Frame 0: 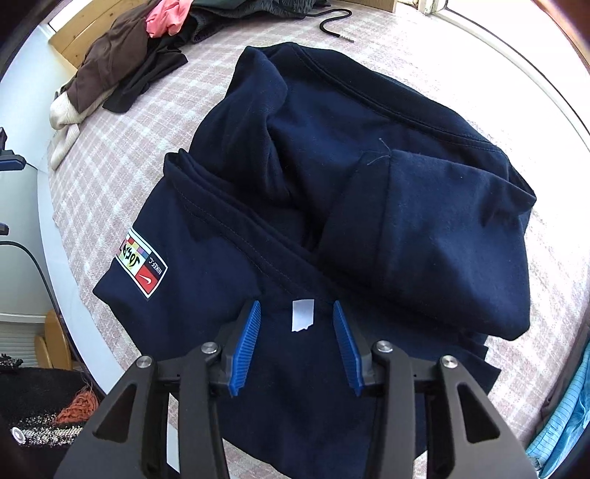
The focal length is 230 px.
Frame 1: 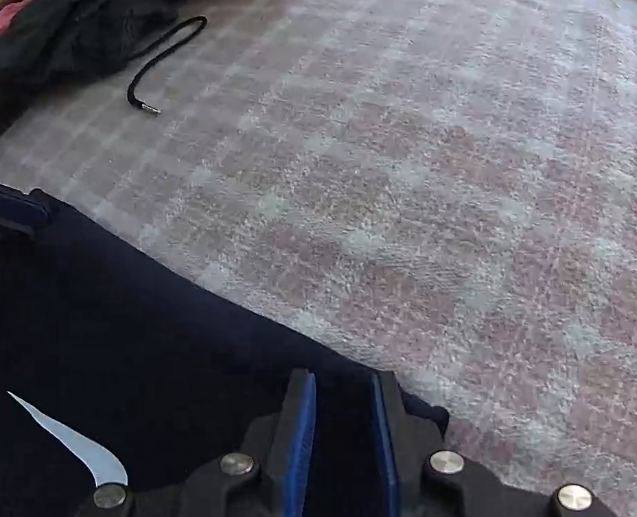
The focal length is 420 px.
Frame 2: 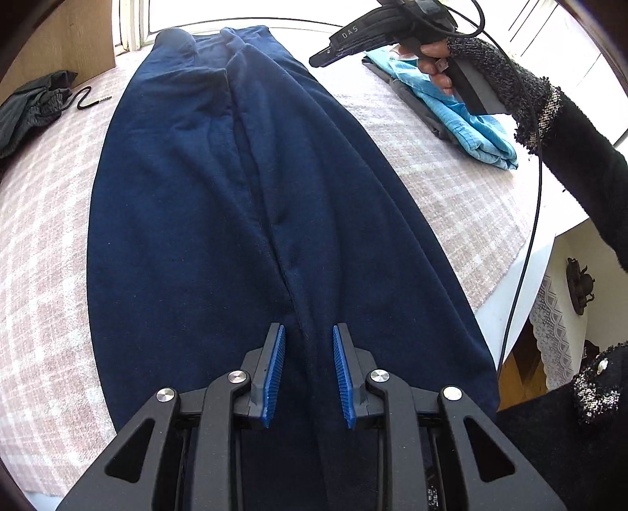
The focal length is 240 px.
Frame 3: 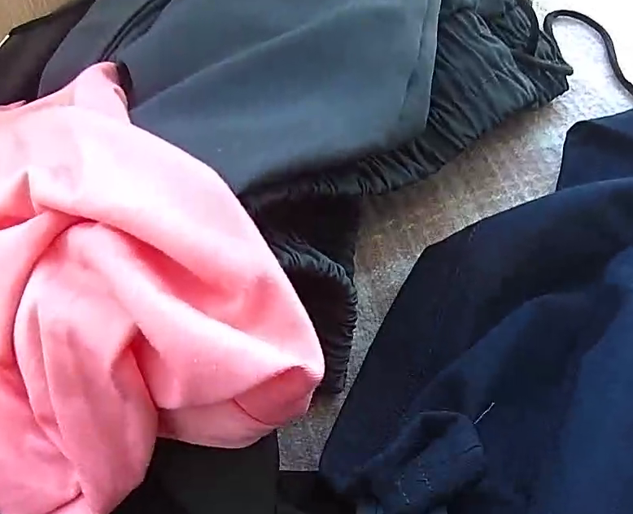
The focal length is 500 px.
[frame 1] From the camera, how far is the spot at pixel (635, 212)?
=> 14.6 cm.
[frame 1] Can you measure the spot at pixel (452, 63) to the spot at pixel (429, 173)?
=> 8.7 cm.
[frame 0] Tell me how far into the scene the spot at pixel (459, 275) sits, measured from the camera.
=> 7.6 cm.
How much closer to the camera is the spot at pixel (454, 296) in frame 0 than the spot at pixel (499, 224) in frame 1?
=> 8.0 cm.
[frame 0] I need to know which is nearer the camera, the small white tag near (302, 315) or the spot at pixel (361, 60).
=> The small white tag near (302, 315).
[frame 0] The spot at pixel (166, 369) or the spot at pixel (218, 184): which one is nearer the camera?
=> The spot at pixel (166, 369).
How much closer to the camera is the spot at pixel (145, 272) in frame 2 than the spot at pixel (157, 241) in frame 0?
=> 2.1 cm.
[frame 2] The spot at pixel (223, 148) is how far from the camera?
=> 15.2 cm.
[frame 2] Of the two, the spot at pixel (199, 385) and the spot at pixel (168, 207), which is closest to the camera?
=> The spot at pixel (199, 385).
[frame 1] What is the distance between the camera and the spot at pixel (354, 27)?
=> 25.2 cm.
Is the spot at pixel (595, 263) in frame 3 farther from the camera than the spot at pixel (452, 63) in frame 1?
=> No.
